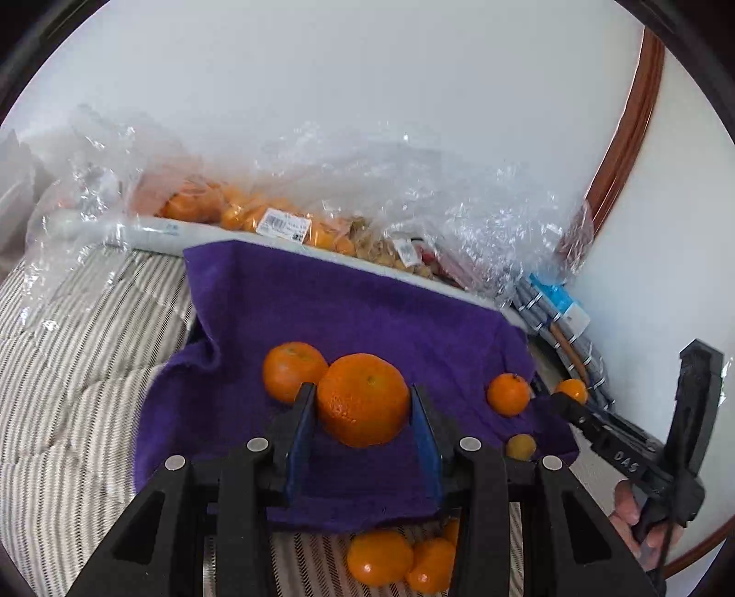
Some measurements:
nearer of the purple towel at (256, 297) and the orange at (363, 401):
orange
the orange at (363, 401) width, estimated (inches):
1.5
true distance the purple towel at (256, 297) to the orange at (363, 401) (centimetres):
15.6
